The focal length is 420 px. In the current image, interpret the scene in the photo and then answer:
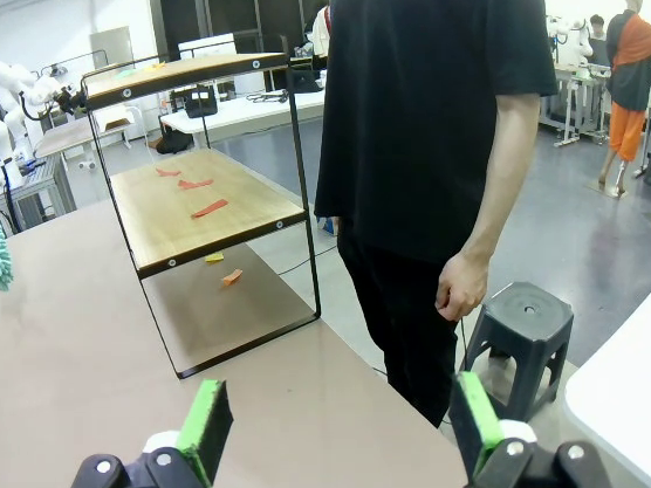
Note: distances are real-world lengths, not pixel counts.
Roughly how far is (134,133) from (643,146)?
18.704 ft

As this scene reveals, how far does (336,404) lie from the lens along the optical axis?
43.9 centimetres

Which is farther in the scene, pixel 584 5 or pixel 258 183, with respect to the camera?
pixel 584 5

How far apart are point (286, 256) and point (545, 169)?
2.183 meters

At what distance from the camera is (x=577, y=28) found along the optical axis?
327.0 cm

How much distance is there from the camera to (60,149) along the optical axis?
1846 mm

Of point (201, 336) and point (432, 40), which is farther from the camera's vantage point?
point (201, 336)

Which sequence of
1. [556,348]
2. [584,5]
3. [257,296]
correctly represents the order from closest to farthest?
[257,296]
[556,348]
[584,5]

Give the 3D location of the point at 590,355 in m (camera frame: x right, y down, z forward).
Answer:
(1.051, 0.429, 1.399)

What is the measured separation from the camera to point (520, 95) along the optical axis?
465mm

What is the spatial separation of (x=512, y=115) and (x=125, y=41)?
611.3 cm

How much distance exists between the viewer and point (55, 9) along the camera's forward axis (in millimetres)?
4266

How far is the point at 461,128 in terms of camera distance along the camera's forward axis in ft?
1.771

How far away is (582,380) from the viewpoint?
1.349ft

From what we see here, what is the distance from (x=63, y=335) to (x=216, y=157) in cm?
40.8

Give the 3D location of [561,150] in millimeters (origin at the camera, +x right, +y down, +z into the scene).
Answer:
(2192, -886, 3444)

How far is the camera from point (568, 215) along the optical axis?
236.4 centimetres

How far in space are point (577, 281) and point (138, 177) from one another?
6.362ft

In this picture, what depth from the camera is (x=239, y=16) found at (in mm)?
6300

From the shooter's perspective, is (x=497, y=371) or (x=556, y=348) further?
(x=497, y=371)

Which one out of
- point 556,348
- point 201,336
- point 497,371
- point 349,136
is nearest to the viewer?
point 201,336

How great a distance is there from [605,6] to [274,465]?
5.157 meters

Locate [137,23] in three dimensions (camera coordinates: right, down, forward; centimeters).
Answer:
(-268.3, -320.1, 509.5)
